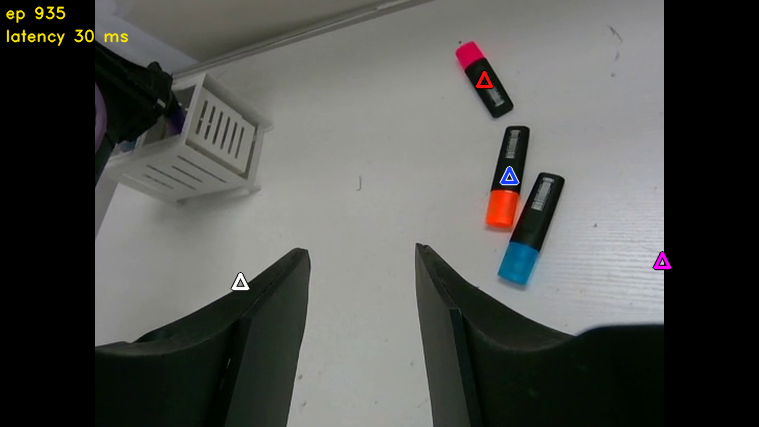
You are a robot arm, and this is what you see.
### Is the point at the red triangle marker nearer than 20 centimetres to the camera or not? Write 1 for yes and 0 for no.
0

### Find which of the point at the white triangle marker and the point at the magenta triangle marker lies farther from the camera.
point at the white triangle marker

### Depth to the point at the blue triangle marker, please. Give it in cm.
39.2

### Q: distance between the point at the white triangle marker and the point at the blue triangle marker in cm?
35.4

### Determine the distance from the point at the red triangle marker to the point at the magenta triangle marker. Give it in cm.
24.4

